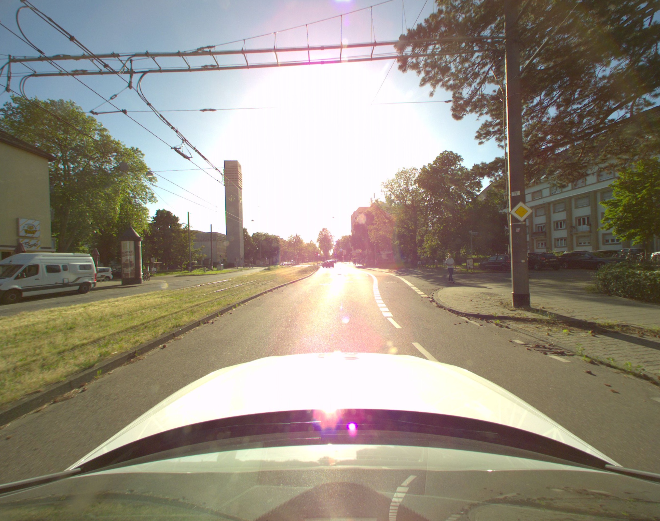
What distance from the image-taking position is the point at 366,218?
61349 millimetres

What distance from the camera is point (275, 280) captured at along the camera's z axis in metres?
18.5

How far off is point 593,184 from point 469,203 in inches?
892

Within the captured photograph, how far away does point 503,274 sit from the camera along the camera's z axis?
1820 cm

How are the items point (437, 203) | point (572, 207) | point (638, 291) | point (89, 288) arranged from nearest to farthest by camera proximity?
point (638, 291), point (89, 288), point (437, 203), point (572, 207)

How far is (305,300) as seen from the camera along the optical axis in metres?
9.63

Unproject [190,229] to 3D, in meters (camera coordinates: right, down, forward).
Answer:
(-30.65, -6.10, 52.39)

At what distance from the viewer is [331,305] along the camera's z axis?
27.6 feet

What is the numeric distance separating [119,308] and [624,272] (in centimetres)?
1537

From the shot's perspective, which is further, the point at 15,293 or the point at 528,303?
the point at 15,293

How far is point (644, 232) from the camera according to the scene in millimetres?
22960

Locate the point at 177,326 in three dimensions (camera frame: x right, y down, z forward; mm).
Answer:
(-3510, 1490, 5511)

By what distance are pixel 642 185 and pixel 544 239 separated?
87.2 ft

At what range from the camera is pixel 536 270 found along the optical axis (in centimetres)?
2139

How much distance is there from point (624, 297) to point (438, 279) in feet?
31.8

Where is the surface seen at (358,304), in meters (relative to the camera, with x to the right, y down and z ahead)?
(0.83, 1.54, 8.43)

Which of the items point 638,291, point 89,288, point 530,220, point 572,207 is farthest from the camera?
point 530,220

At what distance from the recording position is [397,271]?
28382 millimetres

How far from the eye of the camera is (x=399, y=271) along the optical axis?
1112 inches

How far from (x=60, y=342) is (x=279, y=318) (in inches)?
162

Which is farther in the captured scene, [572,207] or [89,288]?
[572,207]

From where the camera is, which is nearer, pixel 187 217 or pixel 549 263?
pixel 549 263

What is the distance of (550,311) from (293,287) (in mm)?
11160
